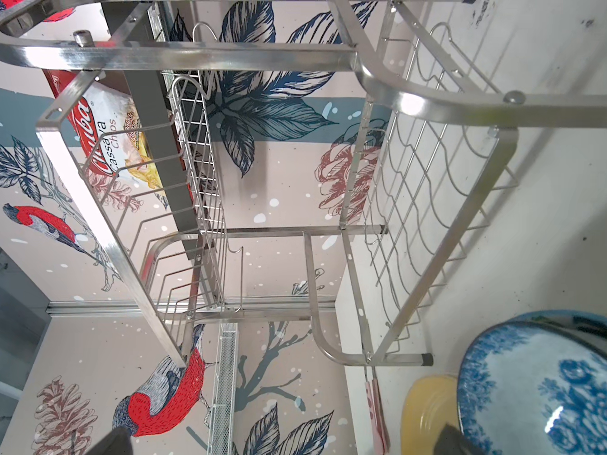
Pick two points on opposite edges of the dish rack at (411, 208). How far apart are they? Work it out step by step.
Physical span ≈ 32.9 cm
Edges: (326, 42), (326, 355)
Span in pixels = 355 - 42 = 313 px
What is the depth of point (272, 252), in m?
0.872
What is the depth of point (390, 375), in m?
0.543
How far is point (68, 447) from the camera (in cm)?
80.6
